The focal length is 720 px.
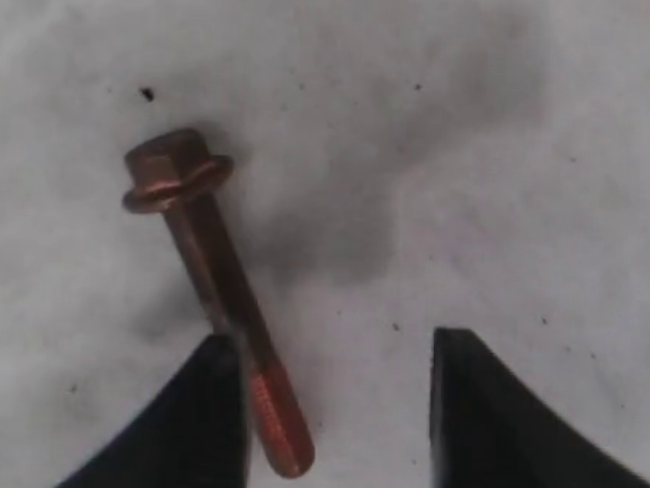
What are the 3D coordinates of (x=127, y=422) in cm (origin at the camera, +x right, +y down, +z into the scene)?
(-3.7, 3.3, 13.9)

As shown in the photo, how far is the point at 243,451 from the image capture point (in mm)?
114

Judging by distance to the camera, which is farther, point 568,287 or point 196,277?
point 568,287

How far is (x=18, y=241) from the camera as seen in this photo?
12.5cm

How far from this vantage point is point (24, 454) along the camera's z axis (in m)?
0.135

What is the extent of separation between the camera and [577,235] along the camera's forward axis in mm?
159

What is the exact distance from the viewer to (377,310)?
0.490ft

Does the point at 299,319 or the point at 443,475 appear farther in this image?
the point at 299,319

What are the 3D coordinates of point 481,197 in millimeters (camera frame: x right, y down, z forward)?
(32, -10, 150)

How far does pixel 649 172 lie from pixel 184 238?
0.341ft

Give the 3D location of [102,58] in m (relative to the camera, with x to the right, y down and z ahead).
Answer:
(-0.038, -0.032, 0.122)

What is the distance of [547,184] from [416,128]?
0.108 ft

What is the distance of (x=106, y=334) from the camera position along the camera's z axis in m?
0.134

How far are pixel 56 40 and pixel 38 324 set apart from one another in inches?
1.93

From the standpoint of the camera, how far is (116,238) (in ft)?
0.427

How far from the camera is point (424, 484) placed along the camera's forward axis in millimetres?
162

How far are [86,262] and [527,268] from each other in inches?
3.54

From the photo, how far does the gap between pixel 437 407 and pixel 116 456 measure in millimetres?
50

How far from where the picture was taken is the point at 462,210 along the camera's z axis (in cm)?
14.9

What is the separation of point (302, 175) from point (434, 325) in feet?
0.144

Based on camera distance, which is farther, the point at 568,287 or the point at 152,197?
the point at 568,287
